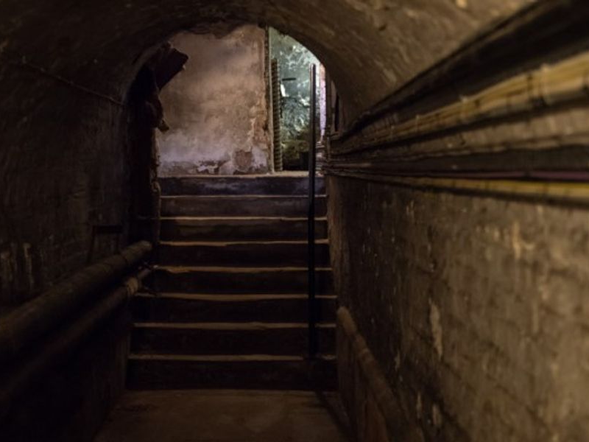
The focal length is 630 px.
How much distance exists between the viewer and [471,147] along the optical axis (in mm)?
1790

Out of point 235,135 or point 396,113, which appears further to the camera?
point 235,135

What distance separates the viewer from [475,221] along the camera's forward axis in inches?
74.0

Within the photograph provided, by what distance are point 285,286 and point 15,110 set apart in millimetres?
3677

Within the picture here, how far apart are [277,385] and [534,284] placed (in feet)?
14.6

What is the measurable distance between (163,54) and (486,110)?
4859mm

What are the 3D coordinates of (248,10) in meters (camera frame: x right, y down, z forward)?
(-0.30, -1.38, 4.14)

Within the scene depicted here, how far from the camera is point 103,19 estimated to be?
3425 millimetres

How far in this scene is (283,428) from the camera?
15.9 ft

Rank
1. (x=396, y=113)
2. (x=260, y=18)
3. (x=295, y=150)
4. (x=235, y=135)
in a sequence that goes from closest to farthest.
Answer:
(x=396, y=113)
(x=260, y=18)
(x=235, y=135)
(x=295, y=150)

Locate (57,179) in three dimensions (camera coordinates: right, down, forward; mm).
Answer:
(-1499, -263, 4011)

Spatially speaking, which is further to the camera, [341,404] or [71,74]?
[341,404]

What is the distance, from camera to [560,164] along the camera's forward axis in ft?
4.11

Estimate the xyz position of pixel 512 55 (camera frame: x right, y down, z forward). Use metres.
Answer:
(0.49, -0.37, 1.41)

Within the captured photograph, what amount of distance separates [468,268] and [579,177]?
2.69ft

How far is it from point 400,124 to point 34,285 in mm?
2285

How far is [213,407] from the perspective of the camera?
5.24 metres

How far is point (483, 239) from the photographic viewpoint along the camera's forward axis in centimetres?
182

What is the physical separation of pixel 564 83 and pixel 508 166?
39cm

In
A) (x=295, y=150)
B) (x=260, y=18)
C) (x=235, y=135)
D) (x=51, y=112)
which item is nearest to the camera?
(x=51, y=112)

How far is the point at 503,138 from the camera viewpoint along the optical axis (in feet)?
5.14

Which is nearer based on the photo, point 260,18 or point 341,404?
point 260,18

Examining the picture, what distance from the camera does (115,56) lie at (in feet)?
14.1
